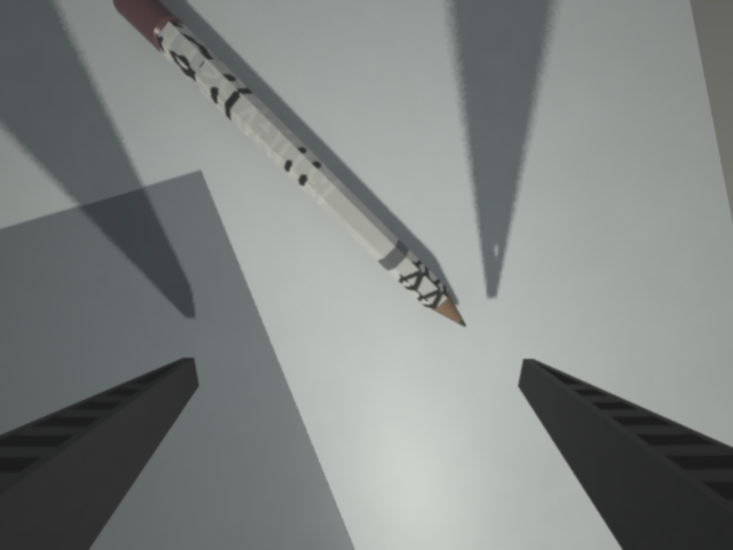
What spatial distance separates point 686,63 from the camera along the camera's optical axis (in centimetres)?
8.7

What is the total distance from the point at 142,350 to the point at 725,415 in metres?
0.238

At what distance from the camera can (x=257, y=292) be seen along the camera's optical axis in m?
0.096

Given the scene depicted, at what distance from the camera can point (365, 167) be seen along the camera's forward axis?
89 millimetres

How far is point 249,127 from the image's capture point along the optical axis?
0.076 metres

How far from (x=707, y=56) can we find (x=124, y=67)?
535 millimetres

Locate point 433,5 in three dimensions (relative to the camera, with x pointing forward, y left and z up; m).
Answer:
(0.080, -0.019, 0.077)

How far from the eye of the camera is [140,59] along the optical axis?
0.079 meters

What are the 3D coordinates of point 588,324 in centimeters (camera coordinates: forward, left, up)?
(10.7, -8.5, -1.9)

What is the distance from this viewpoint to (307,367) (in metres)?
0.104

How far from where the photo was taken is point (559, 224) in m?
0.097

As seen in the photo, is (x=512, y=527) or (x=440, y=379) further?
(x=512, y=527)

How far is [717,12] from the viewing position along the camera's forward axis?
287 mm

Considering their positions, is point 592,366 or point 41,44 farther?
point 592,366

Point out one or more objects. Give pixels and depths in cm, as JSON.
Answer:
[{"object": "pencil", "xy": [284, 149], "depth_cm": 7.8}]

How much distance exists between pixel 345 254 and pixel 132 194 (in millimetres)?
68

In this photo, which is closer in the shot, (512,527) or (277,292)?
(277,292)

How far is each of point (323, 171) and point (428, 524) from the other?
0.509 feet
